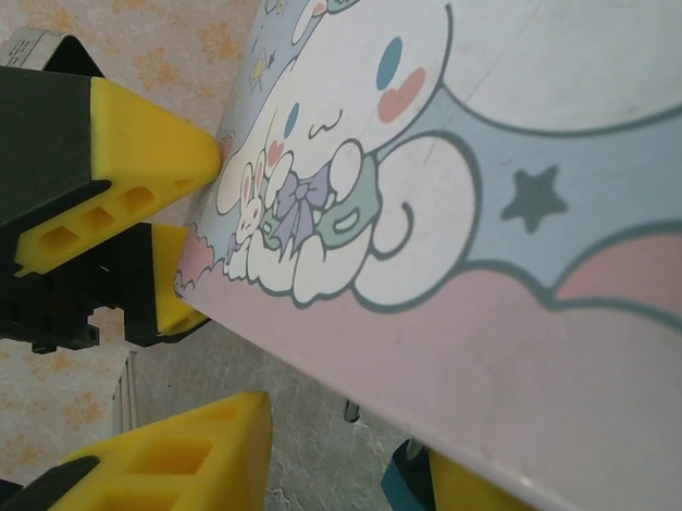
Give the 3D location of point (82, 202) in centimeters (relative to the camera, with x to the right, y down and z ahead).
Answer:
(-6.7, -1.4, 11.0)

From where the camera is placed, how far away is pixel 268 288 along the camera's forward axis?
2.97 inches

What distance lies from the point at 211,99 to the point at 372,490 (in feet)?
1.934

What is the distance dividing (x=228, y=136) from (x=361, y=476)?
125 mm

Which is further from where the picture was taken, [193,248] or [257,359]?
[257,359]

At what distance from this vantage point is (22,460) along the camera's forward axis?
23.79 inches

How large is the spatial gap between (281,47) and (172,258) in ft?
0.433

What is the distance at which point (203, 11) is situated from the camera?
579 mm

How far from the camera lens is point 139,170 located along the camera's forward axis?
0.113 metres

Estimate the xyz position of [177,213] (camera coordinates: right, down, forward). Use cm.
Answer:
(-23.4, -6.0, 61.0)

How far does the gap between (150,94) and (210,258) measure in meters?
0.557

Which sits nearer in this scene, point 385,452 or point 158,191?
point 158,191

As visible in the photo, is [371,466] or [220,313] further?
[371,466]

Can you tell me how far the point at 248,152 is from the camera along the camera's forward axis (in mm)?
111

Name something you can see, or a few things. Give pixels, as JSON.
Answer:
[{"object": "padlock", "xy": [404, 484]}]

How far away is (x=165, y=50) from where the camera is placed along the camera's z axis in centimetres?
56.9

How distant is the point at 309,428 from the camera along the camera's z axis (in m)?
0.185

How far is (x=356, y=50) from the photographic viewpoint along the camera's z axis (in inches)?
2.82
